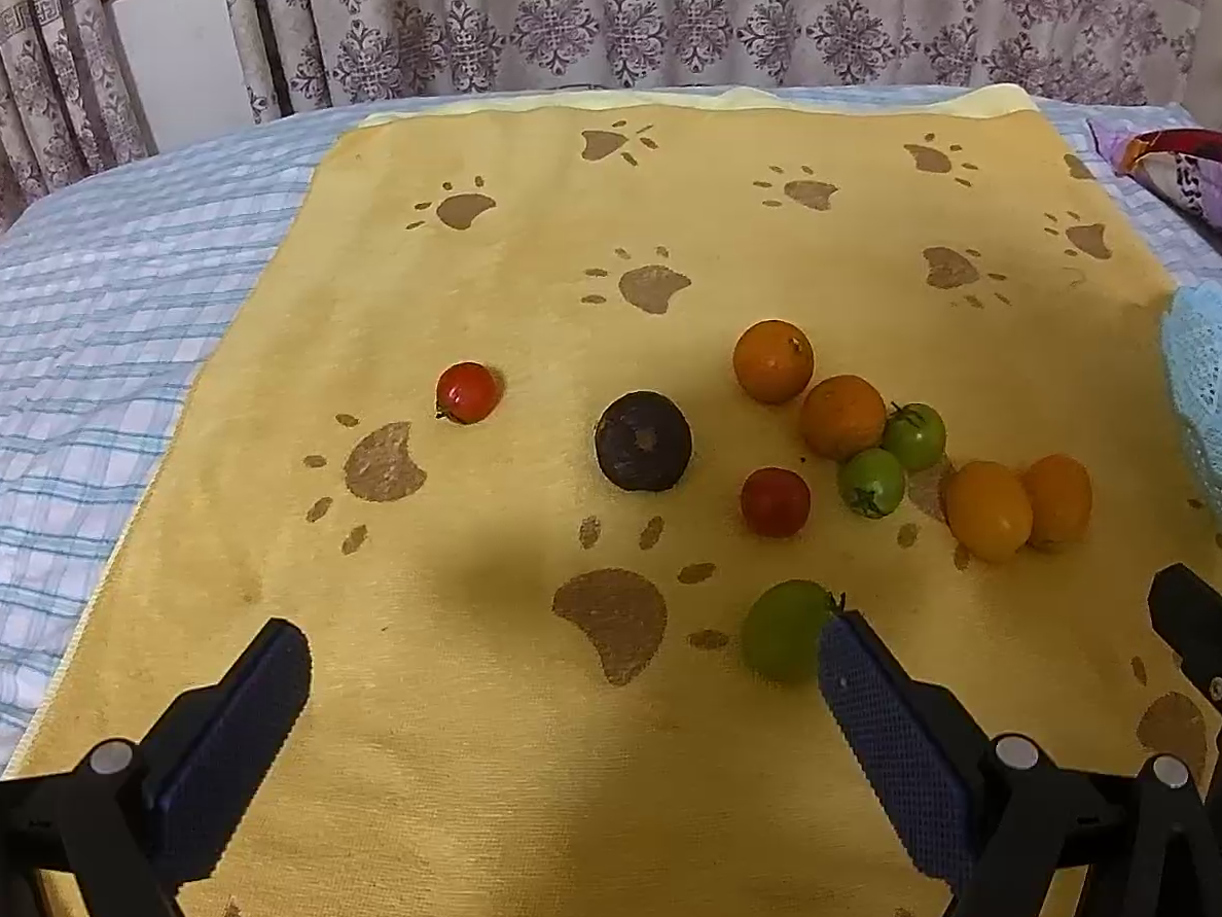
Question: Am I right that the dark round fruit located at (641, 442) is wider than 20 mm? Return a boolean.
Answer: True

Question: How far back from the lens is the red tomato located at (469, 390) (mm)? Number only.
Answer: 274

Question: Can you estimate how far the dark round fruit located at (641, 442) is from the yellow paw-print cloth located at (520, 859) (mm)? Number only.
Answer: 159

